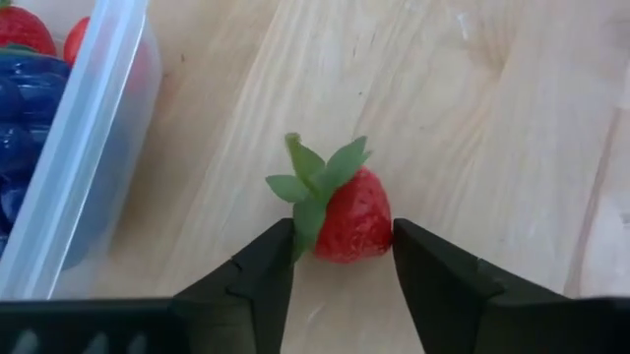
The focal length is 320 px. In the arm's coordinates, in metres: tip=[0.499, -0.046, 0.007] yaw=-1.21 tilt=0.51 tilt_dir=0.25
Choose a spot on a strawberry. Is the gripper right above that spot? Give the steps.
Strawberry: pixel (350, 212)
Spot straight below the gripper: (347, 235)
Gap right in the picture ~ -0.001 m
Gap up in the picture ~ 0.007 m
Picture right, in the arm's axes = (cos(yaw), sin(yaw)) = (cos(-1.21), sin(-1.21)) = (0.353, -0.936)
Picture up, in the arm's axes = (-sin(yaw), cos(yaw)) = (0.936, 0.353)
Move = gap right * picture right + gap up * picture up = -0.001 * (0.353, -0.936) + 0.007 * (0.936, 0.353) = (0.006, 0.003) m
Target = tip + move = (0.499, -0.046) + (0.006, 0.003) = (0.505, -0.043) m
Length of the move = sqrt(0.006**2 + 0.003**2) = 0.007 m
Lined up (within 0.02 m)? 0.007 < 0.02, so yes
